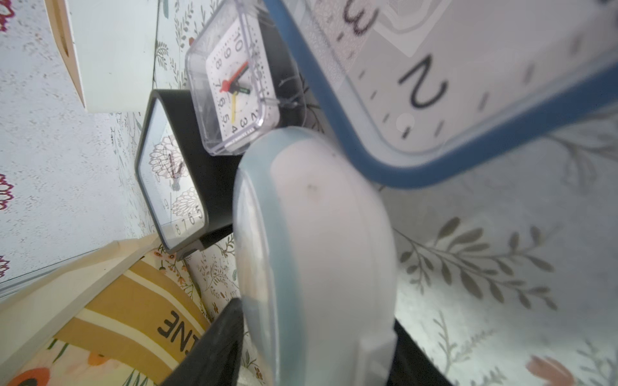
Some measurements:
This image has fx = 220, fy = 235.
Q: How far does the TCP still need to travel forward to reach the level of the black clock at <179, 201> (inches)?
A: 4.2 in
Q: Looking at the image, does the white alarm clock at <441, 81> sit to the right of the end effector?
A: Yes
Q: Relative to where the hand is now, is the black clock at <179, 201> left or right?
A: Left
